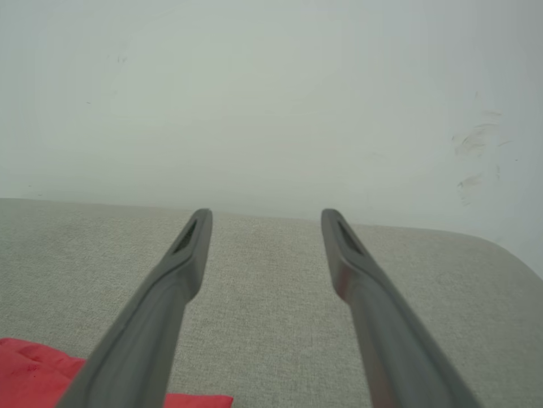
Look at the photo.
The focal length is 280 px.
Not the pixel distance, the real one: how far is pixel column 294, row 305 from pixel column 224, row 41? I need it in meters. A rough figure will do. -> 0.50m
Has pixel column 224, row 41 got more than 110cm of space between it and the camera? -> no
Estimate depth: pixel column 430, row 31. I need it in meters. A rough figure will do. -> 0.49m
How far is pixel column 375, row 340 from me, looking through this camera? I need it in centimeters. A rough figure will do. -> 7cm
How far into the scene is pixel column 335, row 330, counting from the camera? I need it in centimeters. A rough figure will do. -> 27cm
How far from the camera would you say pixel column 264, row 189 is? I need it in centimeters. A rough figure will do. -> 66cm
